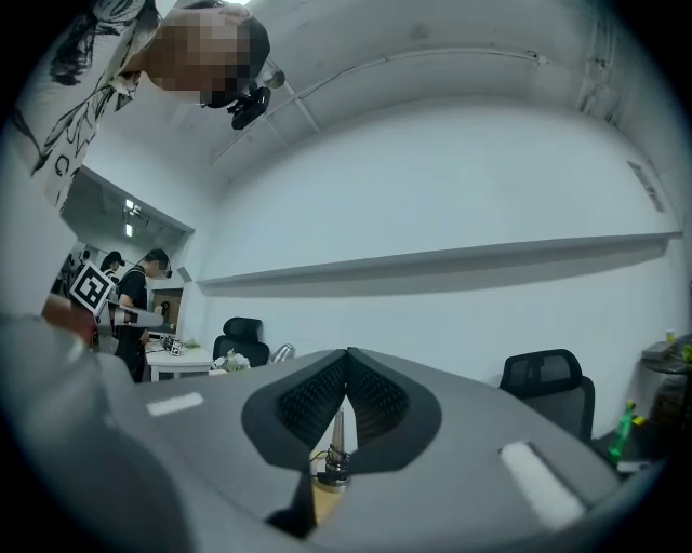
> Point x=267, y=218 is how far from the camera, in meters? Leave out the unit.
1.203
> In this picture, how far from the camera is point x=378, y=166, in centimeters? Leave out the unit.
91.2
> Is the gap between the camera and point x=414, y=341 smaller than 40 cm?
Nope
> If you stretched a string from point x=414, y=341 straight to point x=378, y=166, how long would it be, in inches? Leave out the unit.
39.9
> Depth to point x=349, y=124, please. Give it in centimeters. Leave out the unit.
123.9
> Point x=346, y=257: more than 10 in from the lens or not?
Yep
